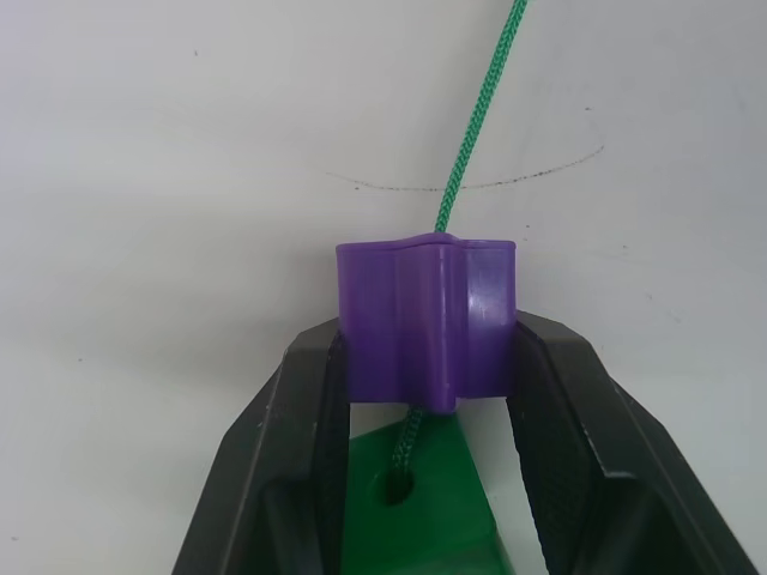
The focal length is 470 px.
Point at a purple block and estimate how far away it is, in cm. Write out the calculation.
Location: (427, 319)
Edges: (425, 235), (431, 411)
Span in the image = √((431 - 425)² + (411 - 235)²) = 176 px
Real span ≈ 3.1 cm
Distance = focal length × real span / span in the image = 470 × 3.1 / 176 = 8.3 cm
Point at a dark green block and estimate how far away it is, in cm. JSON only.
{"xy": [415, 503], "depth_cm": 8.7}
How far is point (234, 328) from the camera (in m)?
0.110
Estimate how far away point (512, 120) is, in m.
0.103
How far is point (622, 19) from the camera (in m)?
0.101
